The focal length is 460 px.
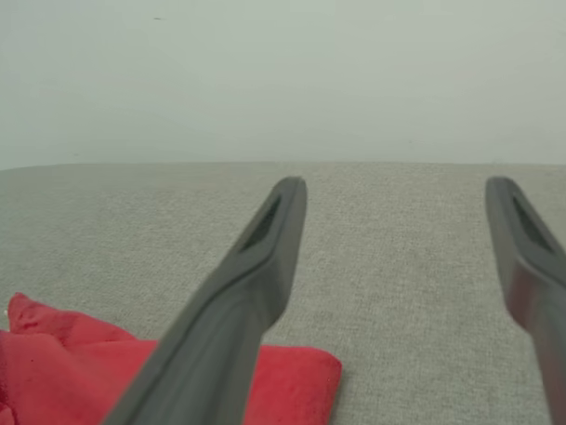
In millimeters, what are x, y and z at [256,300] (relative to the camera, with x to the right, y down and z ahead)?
(-4, 15, 83)

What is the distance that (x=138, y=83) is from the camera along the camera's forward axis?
810mm

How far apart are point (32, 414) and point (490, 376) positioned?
0.746 ft

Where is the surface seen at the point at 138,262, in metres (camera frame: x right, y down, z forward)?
(-0.113, 0.038, 0.404)

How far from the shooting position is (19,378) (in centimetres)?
27.2

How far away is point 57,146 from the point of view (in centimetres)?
97.2

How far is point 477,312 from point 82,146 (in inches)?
33.60

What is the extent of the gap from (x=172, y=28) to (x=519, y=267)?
2.458 feet

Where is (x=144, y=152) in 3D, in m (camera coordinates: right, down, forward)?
(-0.242, -0.110, 0.882)

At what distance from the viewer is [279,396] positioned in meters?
0.232

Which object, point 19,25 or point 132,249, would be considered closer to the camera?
point 132,249

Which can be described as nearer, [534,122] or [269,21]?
[534,122]

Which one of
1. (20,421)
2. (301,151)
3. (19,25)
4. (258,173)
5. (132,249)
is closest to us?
(20,421)

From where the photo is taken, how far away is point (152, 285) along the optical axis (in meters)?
0.372

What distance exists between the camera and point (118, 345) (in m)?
0.284

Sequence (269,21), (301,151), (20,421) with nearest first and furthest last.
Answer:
(20,421), (269,21), (301,151)

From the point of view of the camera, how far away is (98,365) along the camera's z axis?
27.2 cm

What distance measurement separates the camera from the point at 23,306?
1.023 ft

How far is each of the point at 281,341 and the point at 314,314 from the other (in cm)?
2.7

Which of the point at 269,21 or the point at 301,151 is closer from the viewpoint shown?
the point at 269,21

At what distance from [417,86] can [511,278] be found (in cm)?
58.8

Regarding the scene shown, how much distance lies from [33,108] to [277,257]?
99.0 centimetres

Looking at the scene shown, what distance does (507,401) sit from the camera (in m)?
0.217
